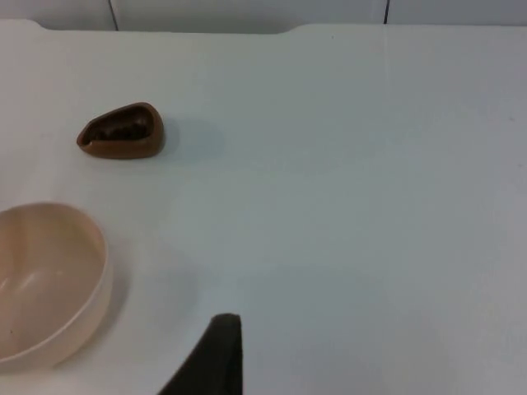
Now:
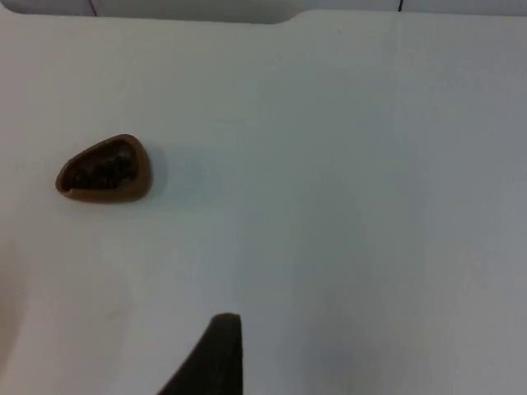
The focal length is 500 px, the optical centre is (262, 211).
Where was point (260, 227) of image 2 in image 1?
[265, 176]
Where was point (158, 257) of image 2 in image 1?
[168, 200]
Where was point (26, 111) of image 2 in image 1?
[54, 96]
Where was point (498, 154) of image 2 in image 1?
[483, 119]
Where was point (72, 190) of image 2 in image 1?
[91, 142]
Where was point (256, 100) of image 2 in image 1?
[261, 86]
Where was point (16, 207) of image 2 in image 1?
[38, 164]
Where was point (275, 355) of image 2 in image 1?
[280, 274]
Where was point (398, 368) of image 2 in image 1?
[401, 283]
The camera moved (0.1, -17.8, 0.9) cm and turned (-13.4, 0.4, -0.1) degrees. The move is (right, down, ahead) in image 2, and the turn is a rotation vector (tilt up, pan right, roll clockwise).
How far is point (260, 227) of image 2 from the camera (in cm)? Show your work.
Match in image 1: (265, 176)
Lens distortion: small
Corrected for the turn = (265, 176) rotated by (13.4, -0.4, 0.1) degrees = (262, 54)
Shift in y = 54 - 227 = -173 px
Pixels from centre = 54 - 211 = -157 px
Depth = (focal length × move down - pixels from centre × move ahead) / shift = (500 × (-17.8) - (-157) × 0.9) / (-173) = (-8900 - (-141.3)) / (-173) = -8758.7 / (-173) = 50.6 cm
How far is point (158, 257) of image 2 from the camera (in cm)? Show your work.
Match in image 1: (168, 200)
Lens distortion: small
Corrected for the turn = (168, 200) rotated by (13.4, -0.4, 0.1) degrees = (161, 80)
Shift in y = 80 - 257 = -177 px
Pixels from centre = 80 - 211 = -131 px
Depth = (focal length × move down - pixels from centre × move ahead) / shift = (500 × (-17.8) - (-131) × 0.9) / (-177) = (-8900 - (-117.9)) / (-177) = -8782.1 / (-177) = 49.6 cm
